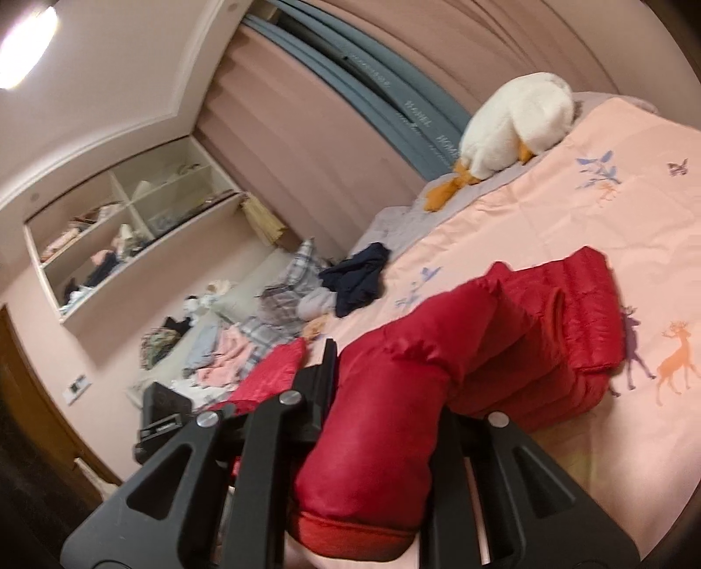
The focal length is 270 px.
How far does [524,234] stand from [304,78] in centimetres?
152.1

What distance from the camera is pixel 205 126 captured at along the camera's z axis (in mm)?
1738

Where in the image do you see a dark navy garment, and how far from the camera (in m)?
[359,280], 0.982 m

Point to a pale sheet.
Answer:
(614, 219)

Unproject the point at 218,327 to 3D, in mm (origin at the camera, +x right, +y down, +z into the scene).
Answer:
(-681, 248, 1246)

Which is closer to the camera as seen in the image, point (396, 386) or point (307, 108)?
point (396, 386)

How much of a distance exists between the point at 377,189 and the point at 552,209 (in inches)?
49.51

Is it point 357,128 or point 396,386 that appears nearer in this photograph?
point 396,386

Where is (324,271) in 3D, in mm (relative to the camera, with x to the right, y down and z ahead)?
(-111, -29, 1104)

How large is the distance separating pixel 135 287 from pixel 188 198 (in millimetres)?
788

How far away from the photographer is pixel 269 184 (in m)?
1.881

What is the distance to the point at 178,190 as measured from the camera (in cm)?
168.7

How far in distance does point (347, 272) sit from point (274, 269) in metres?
1.049

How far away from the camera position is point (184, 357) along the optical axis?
46.55 inches

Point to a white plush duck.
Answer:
(513,127)

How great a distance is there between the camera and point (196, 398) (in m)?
0.938

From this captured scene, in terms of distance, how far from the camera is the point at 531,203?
1.782 ft

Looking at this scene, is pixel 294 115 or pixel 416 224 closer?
pixel 416 224

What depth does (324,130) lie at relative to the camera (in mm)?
1476

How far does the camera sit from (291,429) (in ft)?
0.229
